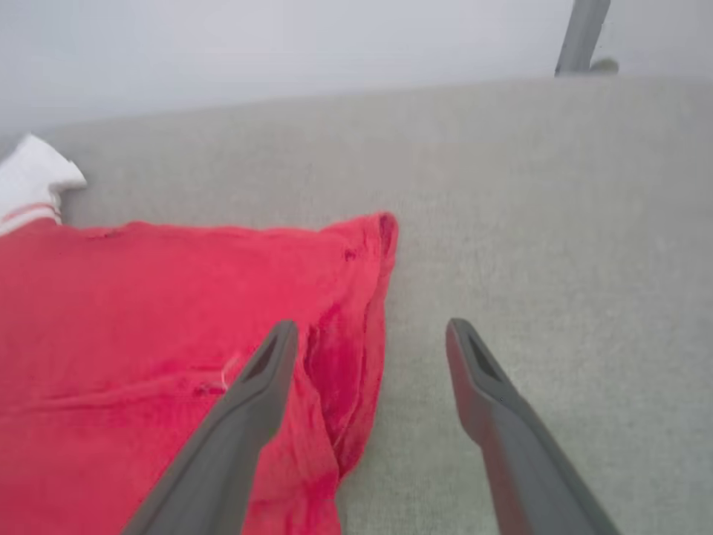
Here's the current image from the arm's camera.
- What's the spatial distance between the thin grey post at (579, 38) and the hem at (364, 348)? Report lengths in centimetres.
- approx 54.4 cm
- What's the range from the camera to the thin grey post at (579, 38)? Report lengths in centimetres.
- It's 47.8 cm away.
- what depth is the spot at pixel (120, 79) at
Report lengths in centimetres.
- Roughly 51.7 cm from the viewpoint.
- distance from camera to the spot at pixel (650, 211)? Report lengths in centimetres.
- Around 24.1 cm.
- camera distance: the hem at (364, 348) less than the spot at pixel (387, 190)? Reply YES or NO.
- YES.
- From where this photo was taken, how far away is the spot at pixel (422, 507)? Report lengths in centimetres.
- The depth is 17.4 cm.
